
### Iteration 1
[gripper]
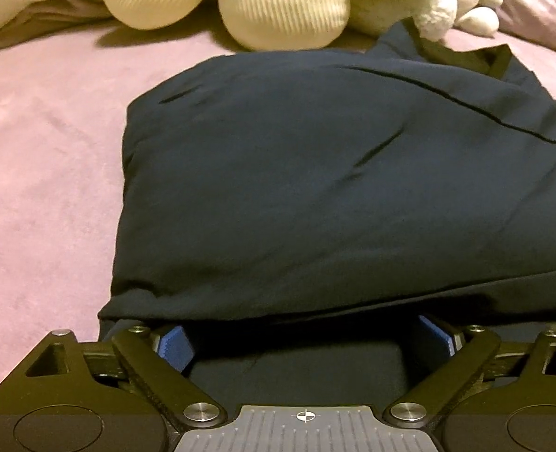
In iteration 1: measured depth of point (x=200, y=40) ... 37.3cm.
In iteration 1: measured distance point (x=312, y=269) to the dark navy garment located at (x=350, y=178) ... 4.1cm.

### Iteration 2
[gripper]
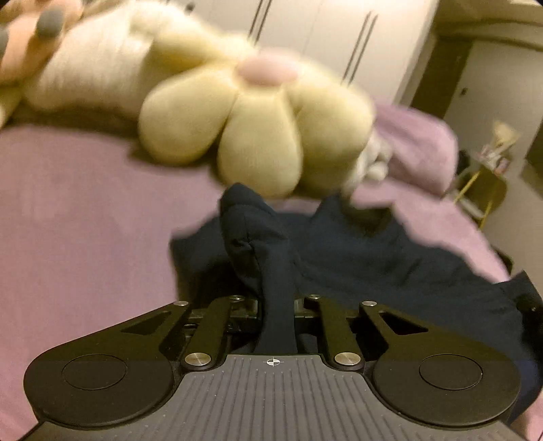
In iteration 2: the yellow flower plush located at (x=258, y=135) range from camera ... 40.8cm.

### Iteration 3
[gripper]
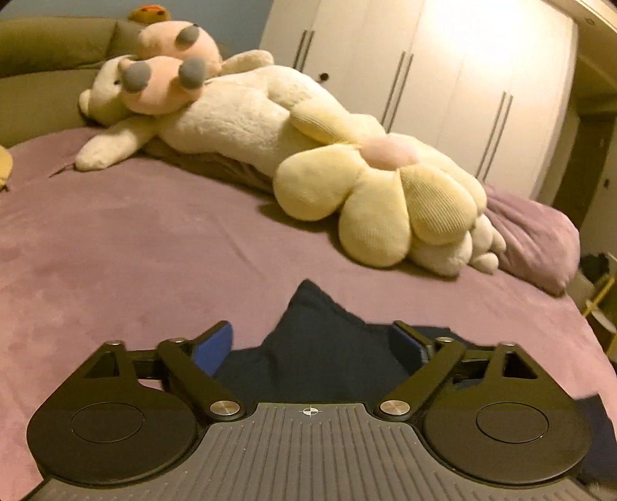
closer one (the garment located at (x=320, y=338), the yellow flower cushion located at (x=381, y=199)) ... The garment.
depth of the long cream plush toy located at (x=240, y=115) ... 67.0cm.

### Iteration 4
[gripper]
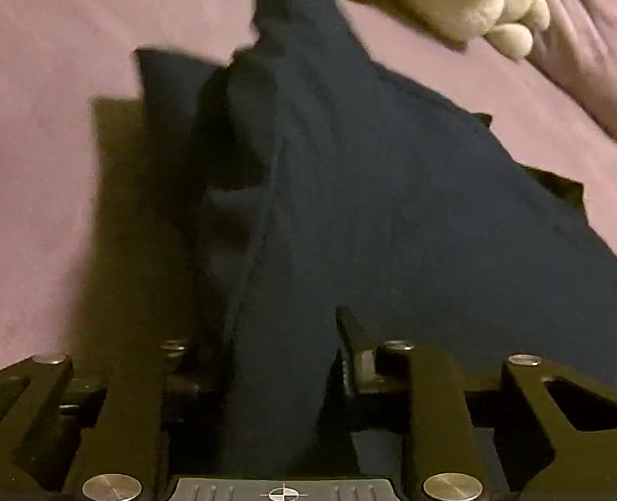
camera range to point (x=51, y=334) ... 18.6cm.

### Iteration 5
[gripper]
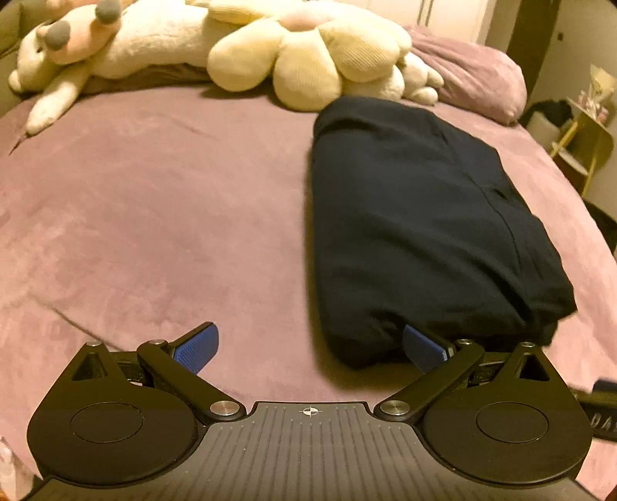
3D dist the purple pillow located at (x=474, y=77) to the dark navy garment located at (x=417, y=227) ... 81.6cm.
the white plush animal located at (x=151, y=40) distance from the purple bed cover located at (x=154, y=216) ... 61.4cm.
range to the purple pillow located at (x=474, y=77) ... 64.9cm.
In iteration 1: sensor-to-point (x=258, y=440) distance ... 5.4cm.
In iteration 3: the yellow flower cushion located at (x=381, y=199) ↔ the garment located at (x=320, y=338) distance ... 34.2cm.
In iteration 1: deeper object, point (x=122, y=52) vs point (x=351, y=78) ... Point (x=122, y=52).
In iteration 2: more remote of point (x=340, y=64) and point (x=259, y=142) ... Point (x=340, y=64).
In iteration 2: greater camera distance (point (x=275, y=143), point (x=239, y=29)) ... Point (x=239, y=29).
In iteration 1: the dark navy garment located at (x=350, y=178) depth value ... 13.5cm.
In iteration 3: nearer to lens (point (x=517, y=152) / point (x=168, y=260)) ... Point (x=168, y=260).
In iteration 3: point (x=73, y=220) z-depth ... 39.1cm.
